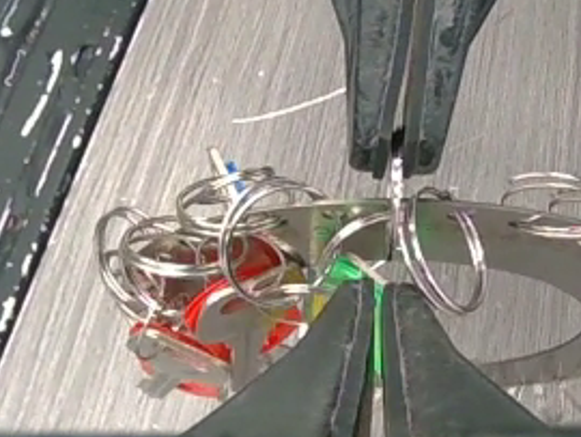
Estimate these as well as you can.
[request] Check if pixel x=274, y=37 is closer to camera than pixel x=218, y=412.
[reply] no
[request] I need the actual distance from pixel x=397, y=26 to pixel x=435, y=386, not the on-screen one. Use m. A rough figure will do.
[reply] 0.06 m
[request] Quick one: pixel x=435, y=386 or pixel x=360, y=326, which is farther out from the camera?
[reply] pixel x=360, y=326
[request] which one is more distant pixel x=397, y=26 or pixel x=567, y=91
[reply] pixel x=567, y=91
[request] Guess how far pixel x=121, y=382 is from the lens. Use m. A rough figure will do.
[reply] 0.37 m
